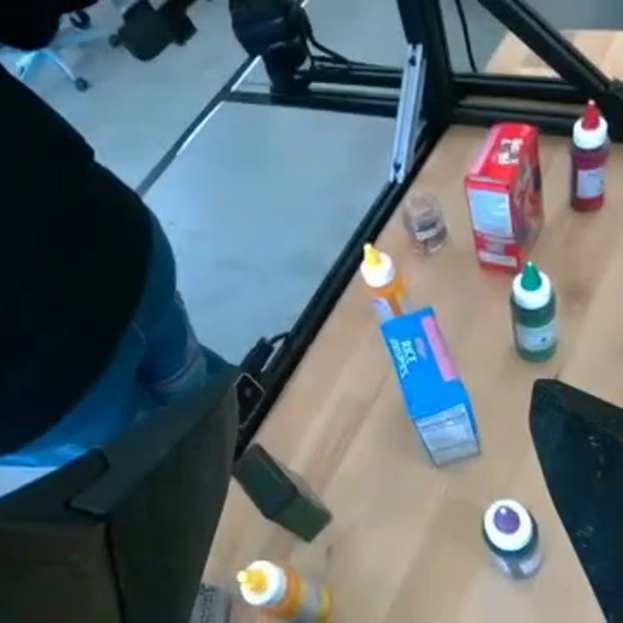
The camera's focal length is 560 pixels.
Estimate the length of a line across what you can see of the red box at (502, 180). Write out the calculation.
Physical size ≈ 13.4 cm
Edge pixels: (499, 125), (507, 270)
Size in the image = √((507 - 499)² + (270 - 125)²) = 145 px
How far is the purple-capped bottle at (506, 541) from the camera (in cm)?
35.1
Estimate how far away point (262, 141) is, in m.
2.304
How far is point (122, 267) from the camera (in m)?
0.665
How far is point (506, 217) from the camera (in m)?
0.481
